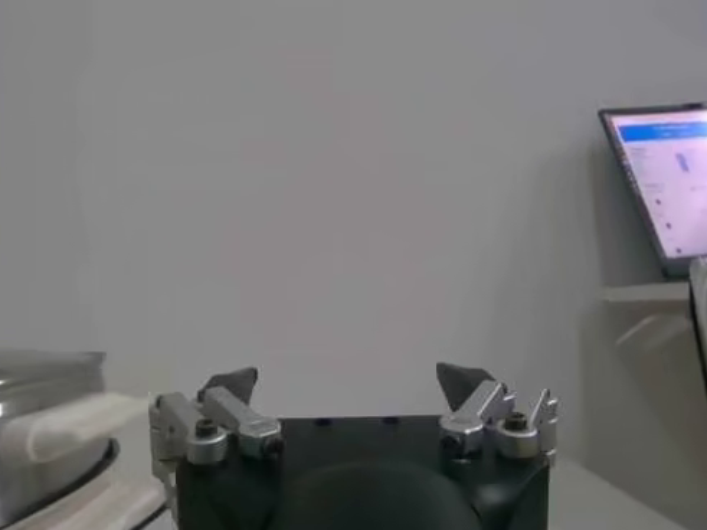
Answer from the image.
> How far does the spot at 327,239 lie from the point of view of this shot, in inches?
24.3in
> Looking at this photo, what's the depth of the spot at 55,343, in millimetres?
584mm
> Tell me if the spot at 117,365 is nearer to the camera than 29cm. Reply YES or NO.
NO
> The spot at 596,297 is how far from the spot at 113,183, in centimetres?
65.6cm
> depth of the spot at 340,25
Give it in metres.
0.626m
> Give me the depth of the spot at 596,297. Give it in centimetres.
63.8cm
